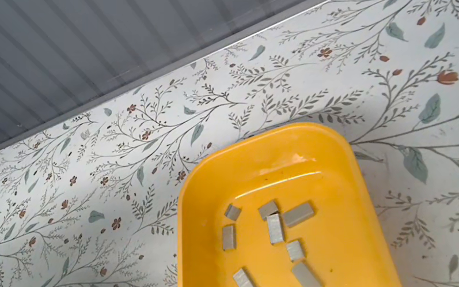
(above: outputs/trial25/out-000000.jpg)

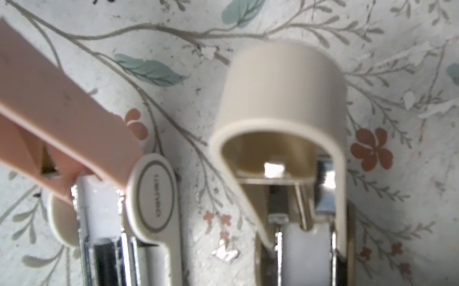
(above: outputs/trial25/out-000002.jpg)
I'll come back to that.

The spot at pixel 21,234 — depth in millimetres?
154
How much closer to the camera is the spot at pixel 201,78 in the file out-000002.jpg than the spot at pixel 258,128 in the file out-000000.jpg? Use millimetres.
351
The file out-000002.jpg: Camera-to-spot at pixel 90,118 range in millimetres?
99
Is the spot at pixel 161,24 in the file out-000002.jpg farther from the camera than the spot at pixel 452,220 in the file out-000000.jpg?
no
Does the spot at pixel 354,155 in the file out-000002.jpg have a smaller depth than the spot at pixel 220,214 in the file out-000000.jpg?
yes
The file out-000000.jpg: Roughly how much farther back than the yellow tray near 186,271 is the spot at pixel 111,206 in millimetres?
172
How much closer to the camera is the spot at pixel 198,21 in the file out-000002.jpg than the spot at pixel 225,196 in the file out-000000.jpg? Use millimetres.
300
